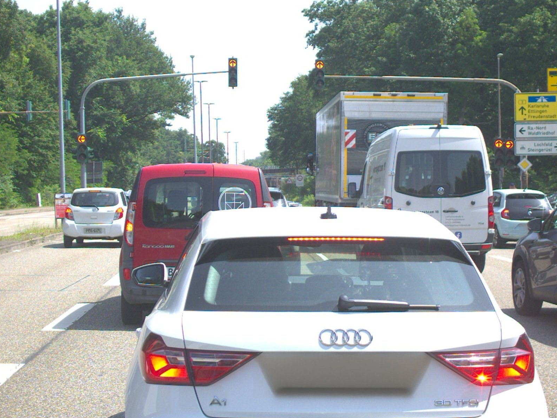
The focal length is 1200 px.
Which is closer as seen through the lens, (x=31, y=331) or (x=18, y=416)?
(x=18, y=416)

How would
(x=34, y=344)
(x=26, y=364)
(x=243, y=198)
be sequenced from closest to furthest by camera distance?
(x=26, y=364) → (x=34, y=344) → (x=243, y=198)

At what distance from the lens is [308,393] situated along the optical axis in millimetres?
4451

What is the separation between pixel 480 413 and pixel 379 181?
1955 centimetres

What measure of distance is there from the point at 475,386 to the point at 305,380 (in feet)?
2.11

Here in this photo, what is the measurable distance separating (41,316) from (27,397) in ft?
17.6

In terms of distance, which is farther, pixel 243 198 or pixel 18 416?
pixel 243 198

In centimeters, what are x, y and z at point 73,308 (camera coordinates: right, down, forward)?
(-260, 125, 1515)

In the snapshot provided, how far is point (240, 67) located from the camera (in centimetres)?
4718

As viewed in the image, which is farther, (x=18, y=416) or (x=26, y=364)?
(x=26, y=364)

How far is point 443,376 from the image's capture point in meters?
4.51

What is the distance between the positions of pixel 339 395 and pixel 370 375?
19cm

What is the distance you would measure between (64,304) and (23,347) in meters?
4.18

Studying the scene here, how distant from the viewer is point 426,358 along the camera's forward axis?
4480 mm

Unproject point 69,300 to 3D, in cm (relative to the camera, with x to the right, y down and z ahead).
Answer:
(-281, 122, 1609)

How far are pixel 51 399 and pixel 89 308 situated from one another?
6.48m

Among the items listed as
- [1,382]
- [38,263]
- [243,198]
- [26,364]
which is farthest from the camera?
[38,263]

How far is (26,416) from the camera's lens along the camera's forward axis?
7966 mm

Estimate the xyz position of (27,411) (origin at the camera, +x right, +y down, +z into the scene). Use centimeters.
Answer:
(-171, 137, 815)

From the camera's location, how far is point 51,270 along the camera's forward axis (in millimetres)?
21657

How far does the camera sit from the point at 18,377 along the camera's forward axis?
9.57m

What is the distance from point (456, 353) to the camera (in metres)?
4.50

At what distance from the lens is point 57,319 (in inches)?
536
